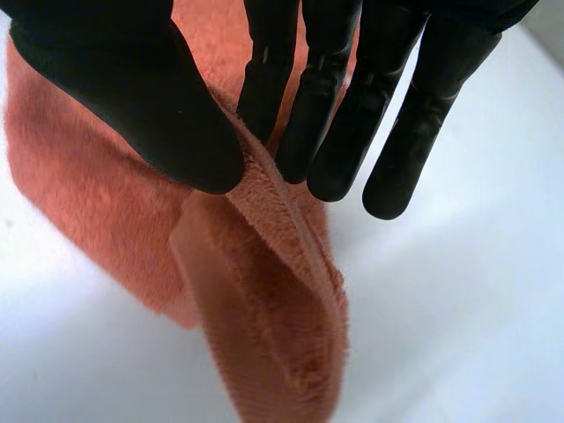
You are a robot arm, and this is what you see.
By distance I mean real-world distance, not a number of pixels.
Operator: Checking: how far is the spot at 434,217 from the spot at 530,206?
Robot: Roughly 5 inches
Operator: Does the spot at 488,230 appear closer to the camera than the spot at 428,408 in this picture? Answer yes or no.
Robot: No
Operator: How far away does the spot at 437,380 sit from the point where this was shot?
Robot: Roughly 9 inches
Operator: What's the depth to the spot at 434,217?
Robot: Roughly 11 inches
Operator: Find the distance between the spot at 443,372 and the camera.
Robot: Roughly 9 inches
Operator: From this vantage point, how far off is the spot at 560,262?
Robot: Roughly 12 inches
Operator: Estimate how far from the lens the spot at 530,206 is.
Robot: Roughly 13 inches
